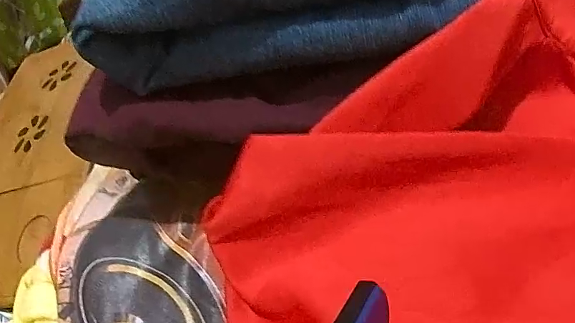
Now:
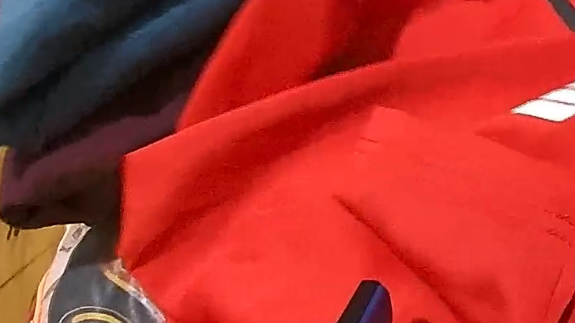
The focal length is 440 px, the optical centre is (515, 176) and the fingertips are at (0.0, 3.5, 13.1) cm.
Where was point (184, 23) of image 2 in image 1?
[354, 38]
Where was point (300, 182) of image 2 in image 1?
[417, 214]
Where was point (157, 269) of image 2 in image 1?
[245, 251]
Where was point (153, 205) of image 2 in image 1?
[266, 191]
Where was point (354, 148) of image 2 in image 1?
[474, 199]
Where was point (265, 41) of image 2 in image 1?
[425, 84]
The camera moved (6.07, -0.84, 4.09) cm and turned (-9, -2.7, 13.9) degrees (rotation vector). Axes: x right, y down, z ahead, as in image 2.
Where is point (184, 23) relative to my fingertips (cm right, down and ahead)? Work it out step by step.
In image 1: (354, 38)
Lens distortion: too large to triangulate
Depth ≈ 15.0 cm
Right of the camera ≈ -15.2 cm
Down from the camera ≈ -7.0 cm
From the fingertips = (right, down, depth) - fingertips = (-15.2, -7.0, 15.0) - (0.0, 3.5, 13.1) = (-15.2, -10.5, 1.9) cm
Would closing now pinch that exact spot? no
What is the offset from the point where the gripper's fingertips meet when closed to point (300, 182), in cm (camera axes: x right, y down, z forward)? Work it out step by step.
In image 1: (417, 214)
Lens distortion: too large to triangulate
Depth ≈ 17.8 cm
Right of the camera ≈ -9.5 cm
Down from the camera ≈ 0.3 cm
From the fingertips = (right, down, depth) - fingertips = (-9.5, 0.3, 17.8) - (0.0, 3.5, 13.1) = (-9.5, -3.2, 4.7) cm
Would closing now pinch that exact spot? no
